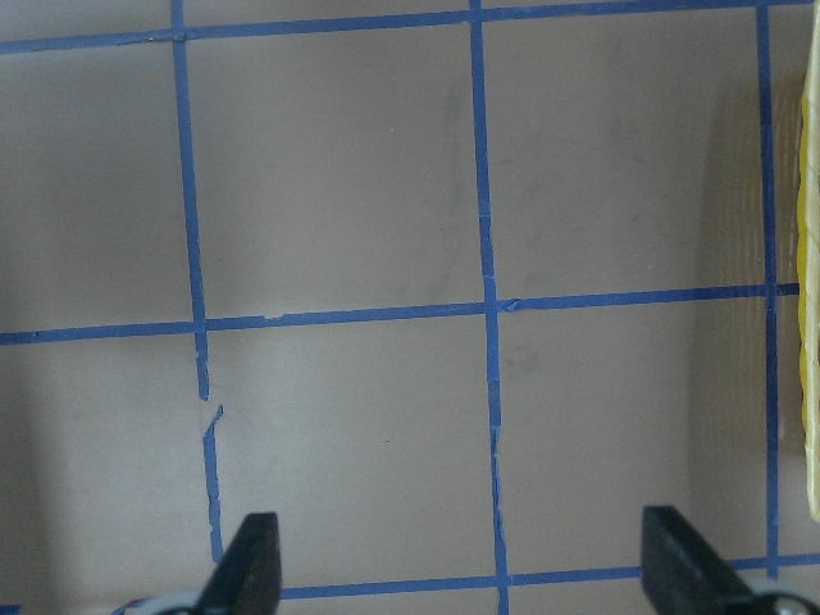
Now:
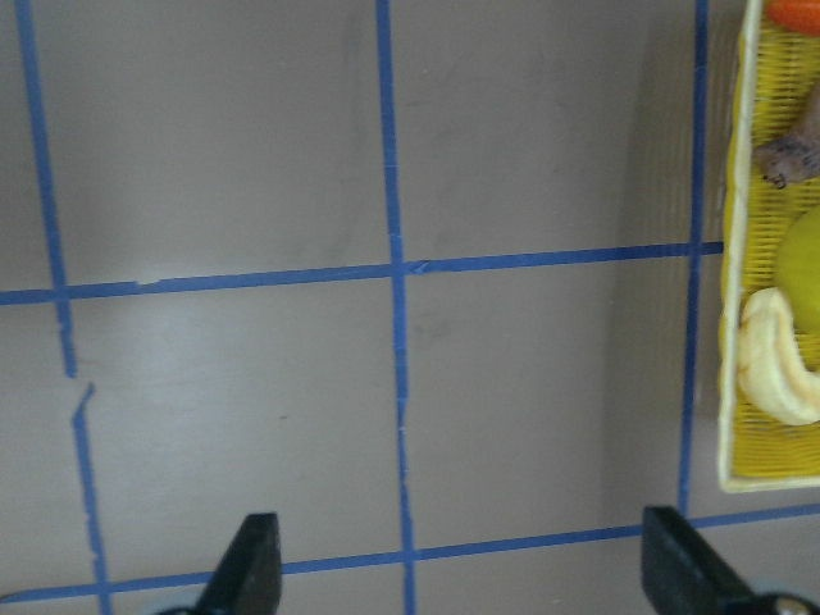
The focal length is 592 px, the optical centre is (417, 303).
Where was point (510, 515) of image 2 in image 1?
[598, 545]
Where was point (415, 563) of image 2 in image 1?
[508, 588]
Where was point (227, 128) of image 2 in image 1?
[347, 186]
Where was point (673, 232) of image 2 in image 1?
[748, 274]
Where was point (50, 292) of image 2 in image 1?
[190, 325]
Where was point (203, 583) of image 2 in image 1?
[308, 599]
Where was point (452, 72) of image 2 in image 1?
[540, 134]
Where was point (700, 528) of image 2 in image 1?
[790, 567]
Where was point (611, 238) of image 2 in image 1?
[689, 279]
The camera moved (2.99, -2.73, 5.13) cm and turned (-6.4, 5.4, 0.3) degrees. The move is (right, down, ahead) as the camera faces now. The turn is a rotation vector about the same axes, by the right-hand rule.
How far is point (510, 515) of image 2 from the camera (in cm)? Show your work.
Same point in image 1: (598, 545)
Lens distortion: small
Without the rotation = (598, 545) rotated by (6.4, -5.4, -0.3) degrees = (534, 466)
Shift in y = 466 - 515 = -49 px
Pixels from centre = 466 - 303 = 163 px
Depth = (focal length * move down - pixels from centre * move ahead) / shift = (592 * (-2.73) - 163 * 5.13) / (-49) = (-1616.16 - 836.19) / (-49) = -2452.35 / (-49) = 50.0 cm
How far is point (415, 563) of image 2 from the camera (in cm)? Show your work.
Same point in image 1: (508, 588)
Lens distortion: small
Without the rotation = (508, 588) rotated by (6.4, -5.4, -0.3) degrees = (450, 508)
Shift in y = 508 - 563 = -55 px
Pixels from centre = 508 - 303 = 205 px
Depth = (focal length * move down - pixels from centre * move ahead) / shift = (592 * (-2.73) - 205 * 5.13) / (-55) = (-1616.16 - 1051.65) / (-55) = -2667.81 / (-55) = 48.5 cm
